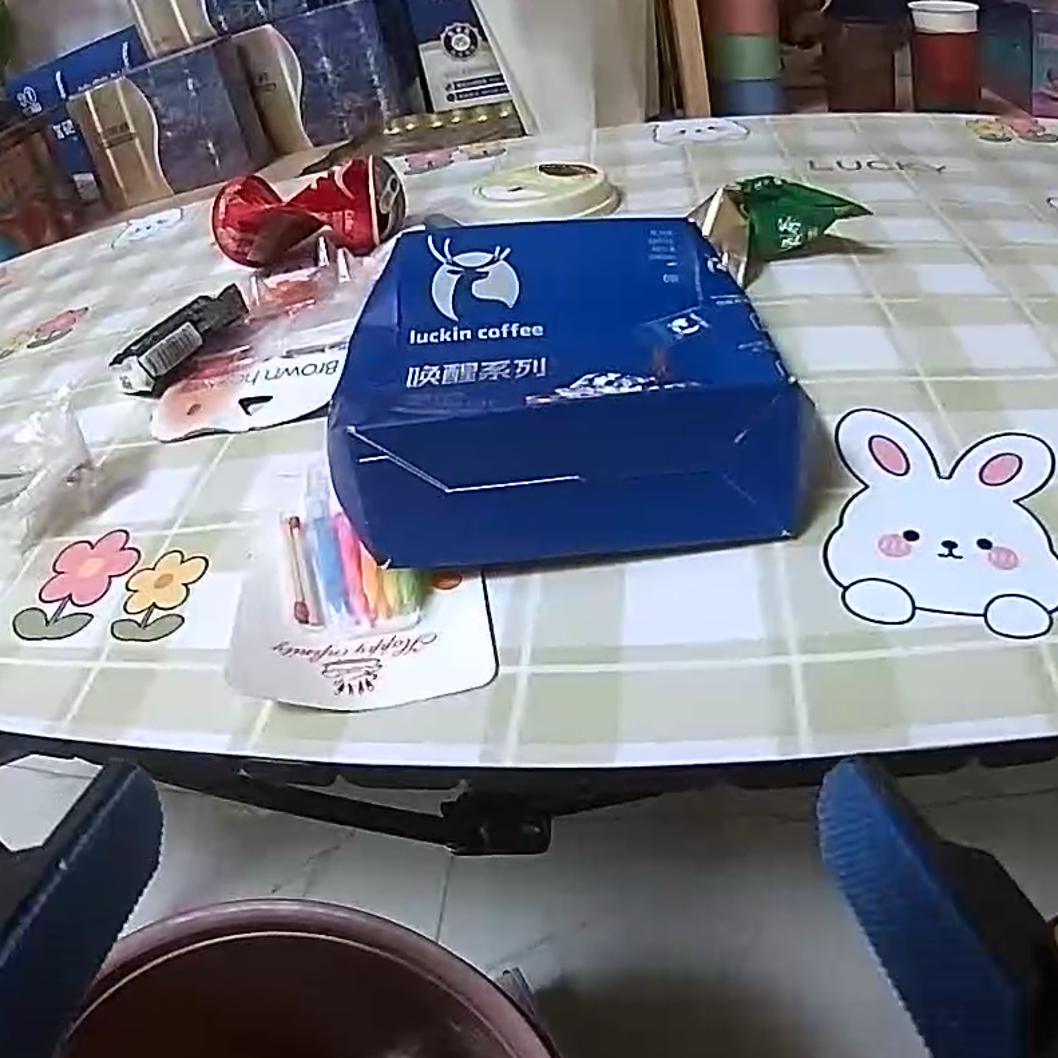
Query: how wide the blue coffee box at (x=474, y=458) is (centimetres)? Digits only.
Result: 14.5
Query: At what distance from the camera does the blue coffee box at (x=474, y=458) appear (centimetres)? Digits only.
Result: 20.3
